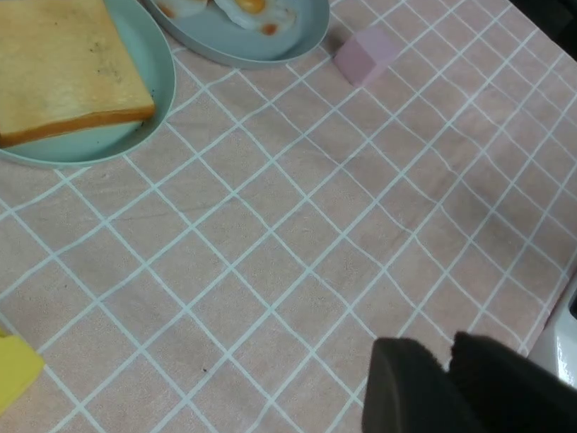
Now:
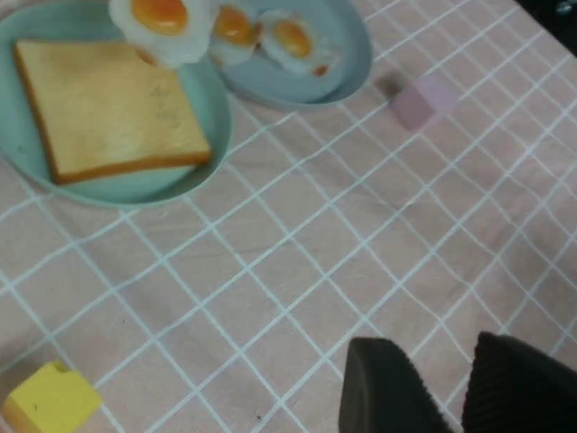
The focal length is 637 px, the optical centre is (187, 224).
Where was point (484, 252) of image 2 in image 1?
[425, 201]
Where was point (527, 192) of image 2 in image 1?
[468, 140]
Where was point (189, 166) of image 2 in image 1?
[134, 122]
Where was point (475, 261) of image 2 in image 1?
[417, 209]
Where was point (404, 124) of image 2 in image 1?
[347, 78]
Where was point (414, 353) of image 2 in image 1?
[356, 301]
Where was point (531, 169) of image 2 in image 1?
[472, 118]
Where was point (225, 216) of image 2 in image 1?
[168, 176]
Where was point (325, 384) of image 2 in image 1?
[271, 335]
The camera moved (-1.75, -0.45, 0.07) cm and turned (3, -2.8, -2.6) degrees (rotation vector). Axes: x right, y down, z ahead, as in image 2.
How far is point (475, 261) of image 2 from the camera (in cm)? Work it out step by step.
Same point in image 1: (417, 209)
Lens distortion: small
With the camera's turn undone = (417, 209) rotated by (-3, 2.8, 2.6) degrees = (453, 254)
Disparity in x = 453 − 475 = -22 px
Pixels from centre = 453 − 187 = 266 px
Depth = (focal length × move right − pixels from centre × move ahead) ÷ disparity = (637 × (-1.75) − 266 × 0.07) ÷ (-22) = (-1114.75 − 18.62) ÷ (-22) = -1133.37 ÷ (-22) = 51.5 cm
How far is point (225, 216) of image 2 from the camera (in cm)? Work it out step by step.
Same point in image 1: (168, 176)
Lens distortion: small
With the camera's turn undone = (168, 176) rotated by (-3, 2.8, 2.6) degrees = (201, 209)
Disparity in x = 201 − 225 = -24 px
Pixels from centre = 201 − 187 = 14 px
Depth = (focal length × move right − pixels from centre × move ahead) ÷ disparity = (637 × (-1.75) − 14 × 0.07) ÷ (-24) = (-1114.75 − 0.98) ÷ (-24) = -1115.73 ÷ (-24) = 46.5 cm
